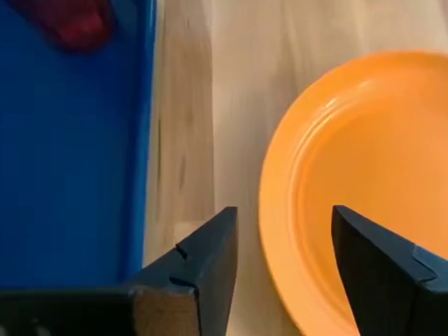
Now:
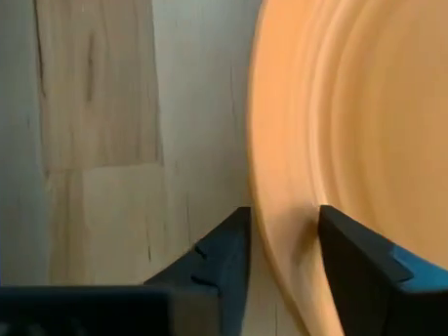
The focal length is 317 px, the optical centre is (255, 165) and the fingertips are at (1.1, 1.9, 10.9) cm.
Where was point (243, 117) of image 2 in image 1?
[256, 196]
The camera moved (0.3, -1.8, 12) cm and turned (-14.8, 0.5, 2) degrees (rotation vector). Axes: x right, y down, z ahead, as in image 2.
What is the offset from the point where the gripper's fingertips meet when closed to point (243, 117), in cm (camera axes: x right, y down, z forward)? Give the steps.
Same point in image 1: (256, 196)
Lens distortion: small
Corrected for the turn = (256, 196) rotated by (14.8, -0.5, -2) degrees = (253, 114)
Parallax in x = 253 - 243 = 10 px
Pixels from centre = 253 - 255 = -2 px
Depth = (focal length × move right - pixels from centre × move ahead) / parallax = (317 × 0.3 - (-2) × 12) / 10 = (95.1 - (-24)) / 10 = 119.1 / 10 = 11.9 cm
Right of the camera = (x - centre x) × depth / focal length = (243 - 255) × 11.9 / 317 = -0.5 cm
Down from the camera = (y - centre y) × depth / focal length = (117 - 165) × 11.9 / 317 = -1.8 cm
Offset = (right, down, depth) - fingertips = (-0.5, -1.8, 11.9) - (1.1, 1.9, 10.9) = (-1.6, -3.7, 1.0) cm
Between the fingers? no
